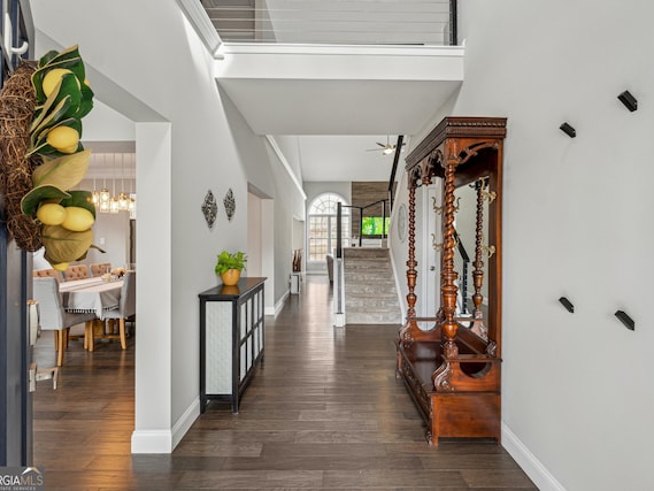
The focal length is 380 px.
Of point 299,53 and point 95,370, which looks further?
point 95,370

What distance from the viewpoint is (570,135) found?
1.84 m

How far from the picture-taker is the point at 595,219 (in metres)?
1.68

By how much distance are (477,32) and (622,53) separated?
1835mm

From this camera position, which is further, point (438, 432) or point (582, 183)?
point (438, 432)

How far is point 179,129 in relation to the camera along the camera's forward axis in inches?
108

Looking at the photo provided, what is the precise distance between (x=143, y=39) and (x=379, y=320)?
5.08 m

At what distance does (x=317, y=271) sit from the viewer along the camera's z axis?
14.6 meters

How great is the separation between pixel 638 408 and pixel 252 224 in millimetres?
6269

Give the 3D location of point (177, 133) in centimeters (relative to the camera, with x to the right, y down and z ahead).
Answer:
(-104, -78, 270)

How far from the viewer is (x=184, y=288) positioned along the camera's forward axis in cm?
282

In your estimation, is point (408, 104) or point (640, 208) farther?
point (408, 104)

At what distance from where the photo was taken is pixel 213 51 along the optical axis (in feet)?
11.1

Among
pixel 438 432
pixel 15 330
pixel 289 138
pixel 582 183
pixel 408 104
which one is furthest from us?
pixel 289 138

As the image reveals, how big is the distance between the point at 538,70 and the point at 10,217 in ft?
8.19

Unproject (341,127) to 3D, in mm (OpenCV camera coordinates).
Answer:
(196, -1526, 4922)

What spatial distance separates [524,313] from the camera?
2315mm

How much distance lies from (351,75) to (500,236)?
1953 mm

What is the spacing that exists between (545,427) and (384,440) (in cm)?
105

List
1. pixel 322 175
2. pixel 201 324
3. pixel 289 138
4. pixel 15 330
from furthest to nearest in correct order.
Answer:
pixel 322 175
pixel 289 138
pixel 201 324
pixel 15 330

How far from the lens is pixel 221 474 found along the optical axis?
2321mm

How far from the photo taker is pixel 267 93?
12.6ft

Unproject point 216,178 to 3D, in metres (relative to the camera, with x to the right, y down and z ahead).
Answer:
(-1.00, -0.61, 3.51)
